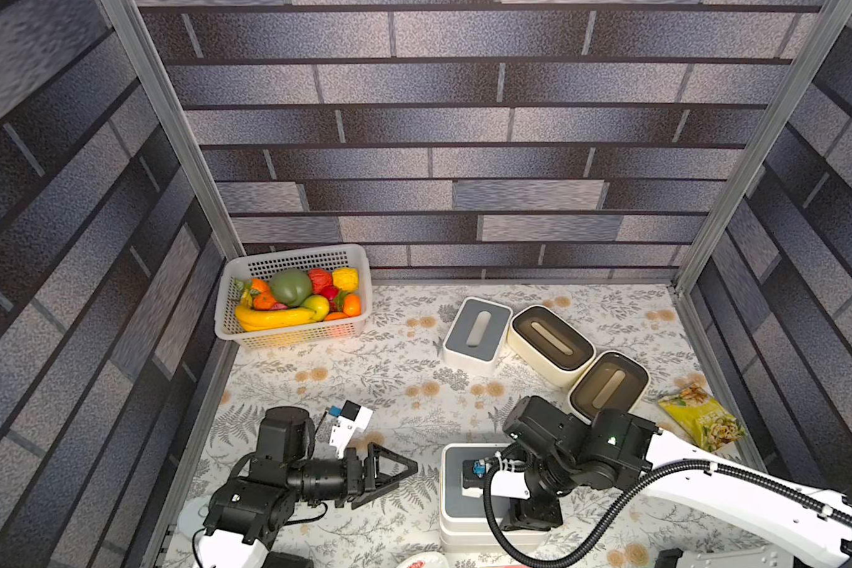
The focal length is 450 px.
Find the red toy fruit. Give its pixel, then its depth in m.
(320, 280), 1.145 m
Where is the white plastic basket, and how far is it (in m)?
(266, 297), 1.120 m
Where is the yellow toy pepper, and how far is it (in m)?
(347, 279), 1.167 m
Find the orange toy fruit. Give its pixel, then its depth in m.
(351, 305), 1.118 m
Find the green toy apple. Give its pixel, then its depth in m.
(315, 302), 1.084 m
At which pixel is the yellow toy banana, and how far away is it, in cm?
(248, 318), 102.0 cm
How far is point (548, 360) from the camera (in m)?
0.994
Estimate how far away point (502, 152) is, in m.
0.997
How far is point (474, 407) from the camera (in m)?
1.000
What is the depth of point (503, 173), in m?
1.035
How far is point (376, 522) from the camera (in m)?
0.844
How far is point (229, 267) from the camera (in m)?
1.145
